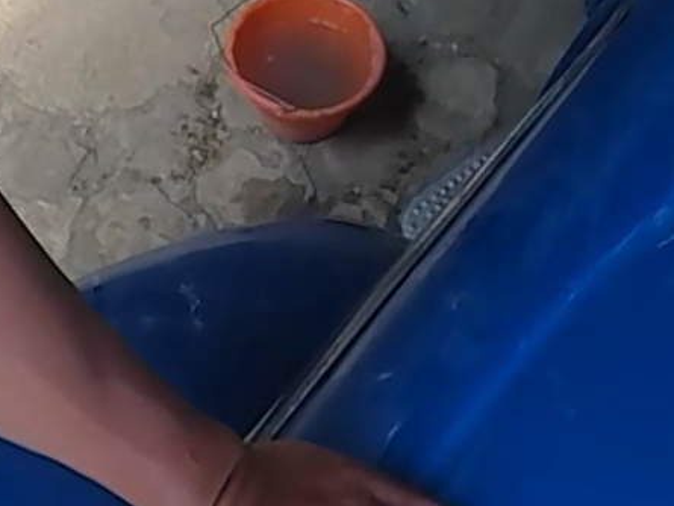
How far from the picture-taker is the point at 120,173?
4.495 feet

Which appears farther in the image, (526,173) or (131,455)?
(526,173)

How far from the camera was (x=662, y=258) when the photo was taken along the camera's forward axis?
45.8 centimetres

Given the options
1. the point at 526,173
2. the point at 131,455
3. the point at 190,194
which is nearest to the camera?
the point at 131,455

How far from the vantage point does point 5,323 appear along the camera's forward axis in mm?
297

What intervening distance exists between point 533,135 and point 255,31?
0.90 m

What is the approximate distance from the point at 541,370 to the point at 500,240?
0.09 m

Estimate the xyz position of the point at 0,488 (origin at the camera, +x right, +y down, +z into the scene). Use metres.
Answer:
(-0.213, 0.148, 0.550)

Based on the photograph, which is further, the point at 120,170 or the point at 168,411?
the point at 120,170

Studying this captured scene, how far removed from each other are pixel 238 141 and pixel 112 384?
3.526 feet

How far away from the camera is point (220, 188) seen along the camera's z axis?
1369 millimetres

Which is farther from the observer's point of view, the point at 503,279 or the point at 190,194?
the point at 190,194

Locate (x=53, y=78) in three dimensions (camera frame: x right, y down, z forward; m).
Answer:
(-0.484, -0.298, 1.420)

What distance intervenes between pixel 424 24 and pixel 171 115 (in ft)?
1.53

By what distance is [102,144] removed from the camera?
1.39 meters

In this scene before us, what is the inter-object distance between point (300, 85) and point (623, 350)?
96.2cm

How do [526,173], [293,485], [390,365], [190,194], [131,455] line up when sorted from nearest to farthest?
1. [131,455]
2. [293,485]
3. [390,365]
4. [526,173]
5. [190,194]

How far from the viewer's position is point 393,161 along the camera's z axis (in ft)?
4.63

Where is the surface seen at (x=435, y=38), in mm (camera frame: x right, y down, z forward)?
(170, -372, 1481)

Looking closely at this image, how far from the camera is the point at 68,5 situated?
58.06 inches

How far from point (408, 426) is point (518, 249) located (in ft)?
0.38

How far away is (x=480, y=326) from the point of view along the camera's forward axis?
1.508 ft

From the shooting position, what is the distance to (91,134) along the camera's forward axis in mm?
1386
